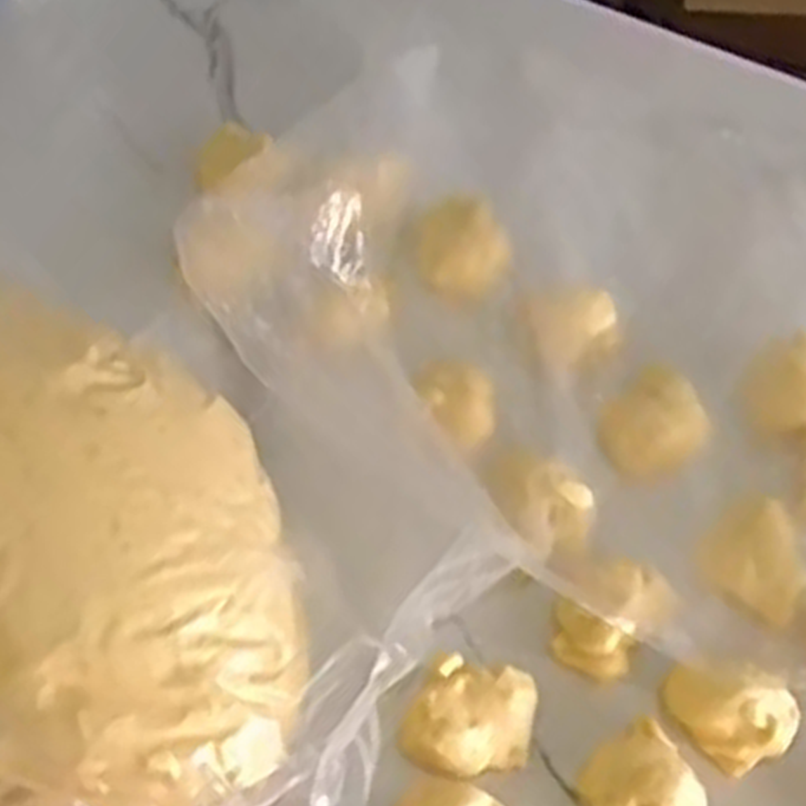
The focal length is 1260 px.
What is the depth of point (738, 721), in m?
0.428
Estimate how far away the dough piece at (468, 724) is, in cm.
43.9
